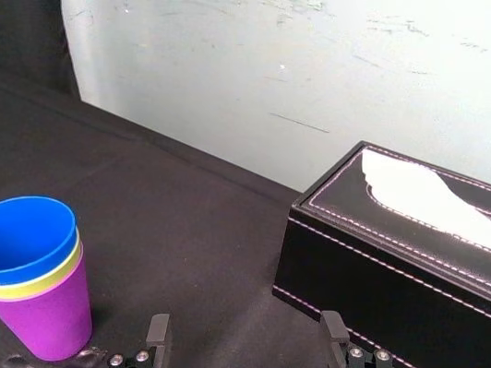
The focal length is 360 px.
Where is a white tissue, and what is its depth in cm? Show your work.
Pixel: (441, 199)
Edge pixels: (428, 227), (447, 185)
Apparent size = √((447 - 428)² + (227 - 185)²) = 46 px
True size ≈ 3.2 cm
Distance = focal length · true size / apparent size = 360 · 3.2 / 46 = 25.0 cm
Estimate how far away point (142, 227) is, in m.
0.362
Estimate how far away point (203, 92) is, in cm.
76.6
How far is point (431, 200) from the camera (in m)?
0.237
